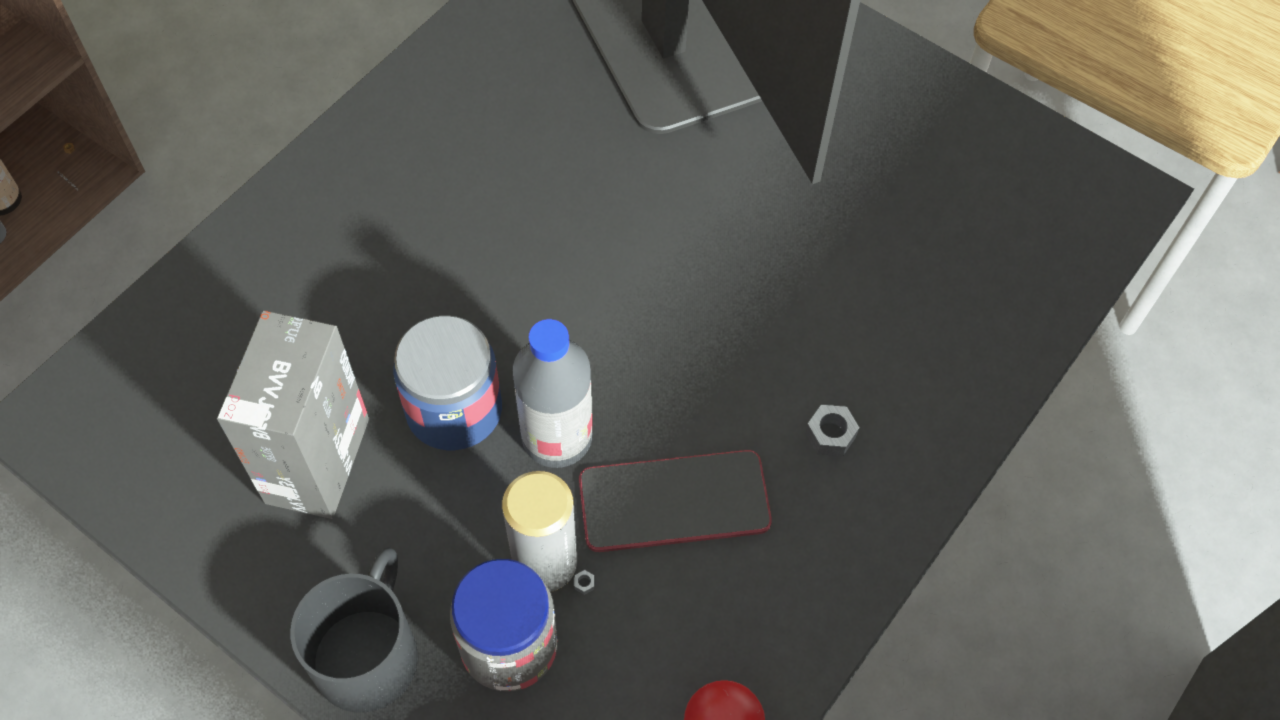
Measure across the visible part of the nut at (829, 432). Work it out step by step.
Physical span ≈ 4.8 cm
Edge pixels: (817, 452), (846, 408)
Apparent span = √((846 − 817)² + (452 − 408)²) = 53 px
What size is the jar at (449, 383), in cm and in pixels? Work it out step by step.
Physical span ≈ 11.6 cm
Edge pixels: (430, 318), (467, 446)
Apparent span = √((467 − 430)² + (446 − 318)²) = 133 px
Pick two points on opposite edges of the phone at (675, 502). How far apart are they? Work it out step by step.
Physical span ≈ 7.4 cm
Edge pixels: (670, 458), (680, 542)
Apparent span = √((680 − 670)² + (542 − 458)²) = 85 px
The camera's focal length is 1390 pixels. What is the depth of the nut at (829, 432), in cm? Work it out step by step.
Distance = focal length × physical span / apparent span = 1390 × 4.8 / 53 = 125.9 cm
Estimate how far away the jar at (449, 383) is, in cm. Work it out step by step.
Distance = focal length × physical span / apparent span = 1390 × 11.6 / 133 = 121.2 cm
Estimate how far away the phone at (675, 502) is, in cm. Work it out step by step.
Distance = focal length × physical span / apparent span = 1390 × 7.4 / 85 = 121.0 cm
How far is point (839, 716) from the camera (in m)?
1.97
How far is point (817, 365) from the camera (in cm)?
125.4
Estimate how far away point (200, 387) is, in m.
1.23
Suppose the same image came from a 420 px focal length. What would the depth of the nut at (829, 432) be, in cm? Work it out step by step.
Distance = focal length × physical span / apparent span = 420 × 4.8 / 53 = 38.0 cm
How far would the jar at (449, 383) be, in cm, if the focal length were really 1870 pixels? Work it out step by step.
Distance = focal length × physical span / apparent span = 1870 × 11.6 / 133 = 163.1 cm
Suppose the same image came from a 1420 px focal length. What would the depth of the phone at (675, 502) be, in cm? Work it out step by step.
Distance = focal length × physical span / apparent span = 1420 × 7.4 / 85 = 123.6 cm
